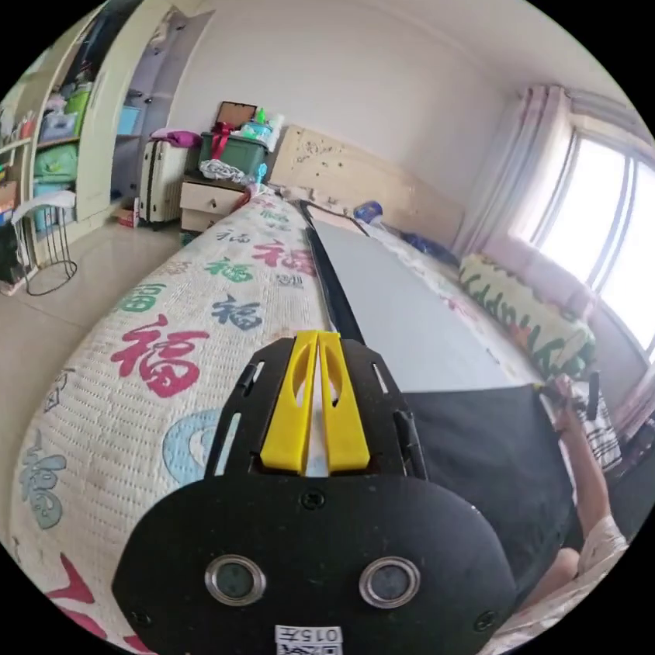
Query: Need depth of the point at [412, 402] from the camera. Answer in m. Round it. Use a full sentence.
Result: The range from the camera to the point at [412, 402] is 0.55 m.
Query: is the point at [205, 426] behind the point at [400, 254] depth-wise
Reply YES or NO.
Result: NO
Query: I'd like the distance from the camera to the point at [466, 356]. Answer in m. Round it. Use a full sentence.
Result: By my estimate, the point at [466, 356] is 0.89 m from the camera.
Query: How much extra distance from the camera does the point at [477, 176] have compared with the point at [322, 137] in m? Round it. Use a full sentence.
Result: Along the optical axis, the point at [477, 176] is offset behind the point at [322, 137] by 0.49 m.
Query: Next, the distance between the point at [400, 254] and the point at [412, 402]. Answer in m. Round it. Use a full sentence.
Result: Taking depth into account, the point at [400, 254] and the point at [412, 402] are 2.04 m apart.
